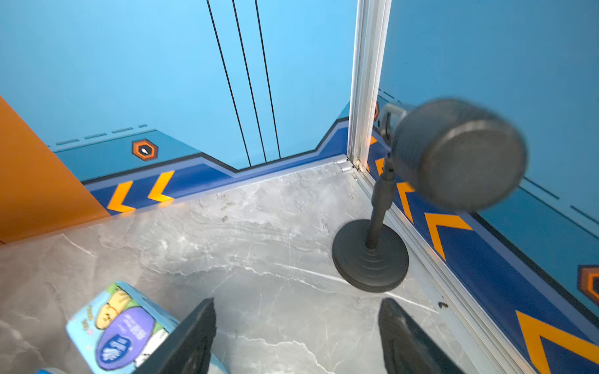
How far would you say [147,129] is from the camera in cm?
40.7

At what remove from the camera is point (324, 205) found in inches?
17.05

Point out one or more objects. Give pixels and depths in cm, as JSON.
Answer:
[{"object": "paler blue pack", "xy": [125, 329], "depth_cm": 21.0}]

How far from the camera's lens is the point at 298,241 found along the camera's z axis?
382mm

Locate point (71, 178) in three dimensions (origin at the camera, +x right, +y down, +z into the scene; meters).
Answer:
(-0.440, -0.014, 0.420)

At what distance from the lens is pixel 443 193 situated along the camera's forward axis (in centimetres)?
9.0

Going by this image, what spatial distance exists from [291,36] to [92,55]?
0.307m

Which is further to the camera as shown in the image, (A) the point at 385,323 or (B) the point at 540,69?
(B) the point at 540,69

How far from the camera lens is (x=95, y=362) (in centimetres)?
19.4

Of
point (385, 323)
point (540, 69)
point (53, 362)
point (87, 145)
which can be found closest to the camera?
point (385, 323)

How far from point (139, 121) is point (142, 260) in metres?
0.230

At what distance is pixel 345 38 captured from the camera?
0.411 m

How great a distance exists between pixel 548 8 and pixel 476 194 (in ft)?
0.770

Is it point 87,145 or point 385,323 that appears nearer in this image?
point 385,323

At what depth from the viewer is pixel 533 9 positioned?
7.96 inches

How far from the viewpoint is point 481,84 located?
0.260 metres

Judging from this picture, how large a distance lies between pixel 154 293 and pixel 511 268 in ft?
1.617

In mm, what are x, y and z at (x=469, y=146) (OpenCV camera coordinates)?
(62, -14, 81)
